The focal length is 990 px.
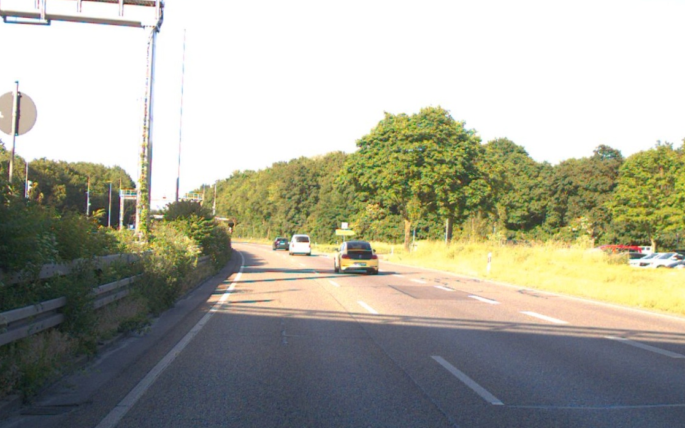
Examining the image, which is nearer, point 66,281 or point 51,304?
point 51,304

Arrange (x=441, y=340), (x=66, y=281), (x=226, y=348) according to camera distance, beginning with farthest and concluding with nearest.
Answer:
(x=441, y=340)
(x=226, y=348)
(x=66, y=281)

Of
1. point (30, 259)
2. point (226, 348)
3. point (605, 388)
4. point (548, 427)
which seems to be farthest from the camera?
point (226, 348)

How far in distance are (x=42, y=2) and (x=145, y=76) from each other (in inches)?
147

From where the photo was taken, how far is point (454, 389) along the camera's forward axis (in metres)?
10.2

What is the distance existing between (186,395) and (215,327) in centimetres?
734

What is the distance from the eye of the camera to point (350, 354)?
1303 cm

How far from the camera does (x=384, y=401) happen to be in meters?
9.31

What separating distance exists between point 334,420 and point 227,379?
98.1 inches

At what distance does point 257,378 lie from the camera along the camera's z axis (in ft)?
35.1

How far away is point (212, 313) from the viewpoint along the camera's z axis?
19.6 metres

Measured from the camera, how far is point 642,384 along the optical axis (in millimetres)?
10939

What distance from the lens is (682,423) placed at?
28.0ft

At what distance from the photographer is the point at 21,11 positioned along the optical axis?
2965 cm

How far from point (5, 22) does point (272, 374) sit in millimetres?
22847

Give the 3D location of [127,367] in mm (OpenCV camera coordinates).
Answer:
(-2490, 1695, 11384)

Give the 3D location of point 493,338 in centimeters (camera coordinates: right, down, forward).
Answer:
(242, 189, 1583)

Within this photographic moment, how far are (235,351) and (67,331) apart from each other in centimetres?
229

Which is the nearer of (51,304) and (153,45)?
(51,304)

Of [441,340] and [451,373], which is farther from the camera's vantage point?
[441,340]

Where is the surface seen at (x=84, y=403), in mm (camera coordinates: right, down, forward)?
(-2422, 1691, 9199)

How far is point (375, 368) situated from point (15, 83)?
900 cm

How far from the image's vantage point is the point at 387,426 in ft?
26.3
